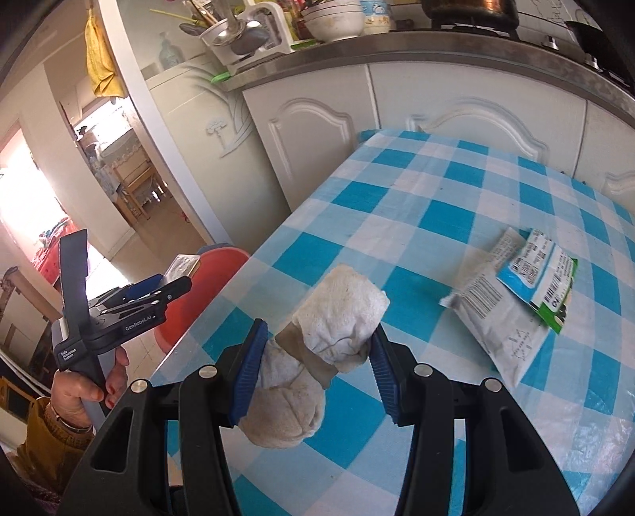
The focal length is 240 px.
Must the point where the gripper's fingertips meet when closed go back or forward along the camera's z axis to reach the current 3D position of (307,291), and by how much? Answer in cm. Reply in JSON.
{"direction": "forward", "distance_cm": 9.4}

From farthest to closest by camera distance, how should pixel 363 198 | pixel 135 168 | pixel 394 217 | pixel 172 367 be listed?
pixel 135 168
pixel 363 198
pixel 394 217
pixel 172 367

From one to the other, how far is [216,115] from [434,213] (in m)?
0.704

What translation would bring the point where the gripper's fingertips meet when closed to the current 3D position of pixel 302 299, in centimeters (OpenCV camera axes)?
(-1.6, -0.4, 8.9)

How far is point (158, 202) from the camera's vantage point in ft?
7.490

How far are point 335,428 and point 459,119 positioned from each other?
474mm

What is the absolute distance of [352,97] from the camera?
16.49 inches

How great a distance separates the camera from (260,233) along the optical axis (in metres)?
0.935

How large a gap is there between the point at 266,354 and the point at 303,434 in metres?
0.041

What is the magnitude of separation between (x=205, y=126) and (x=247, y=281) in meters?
0.619

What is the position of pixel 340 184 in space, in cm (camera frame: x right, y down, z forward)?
(2.9, -10.8, 32.4)

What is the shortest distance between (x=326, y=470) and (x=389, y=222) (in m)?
0.238

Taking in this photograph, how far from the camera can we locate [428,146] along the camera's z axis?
0.349 metres

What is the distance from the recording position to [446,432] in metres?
0.046

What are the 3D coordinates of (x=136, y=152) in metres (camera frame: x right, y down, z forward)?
(-1.753, -1.058, 1.680)

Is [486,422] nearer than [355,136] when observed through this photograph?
Yes

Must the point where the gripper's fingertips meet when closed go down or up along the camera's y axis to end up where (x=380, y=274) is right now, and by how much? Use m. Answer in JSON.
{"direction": "up", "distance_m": 0.026}

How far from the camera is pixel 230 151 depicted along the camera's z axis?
0.704m

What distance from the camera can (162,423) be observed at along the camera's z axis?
0.057 m

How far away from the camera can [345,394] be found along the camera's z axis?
156mm

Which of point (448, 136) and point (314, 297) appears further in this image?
point (448, 136)

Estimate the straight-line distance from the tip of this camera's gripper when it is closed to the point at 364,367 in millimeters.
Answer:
63

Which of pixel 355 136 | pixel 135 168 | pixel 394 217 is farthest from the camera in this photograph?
pixel 135 168

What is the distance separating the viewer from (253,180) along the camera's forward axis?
81.7 centimetres

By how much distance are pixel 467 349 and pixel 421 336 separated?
0.040 meters

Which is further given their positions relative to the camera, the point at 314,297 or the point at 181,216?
the point at 181,216

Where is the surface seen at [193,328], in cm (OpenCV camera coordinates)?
(-13.2, 6.8, 22.6)
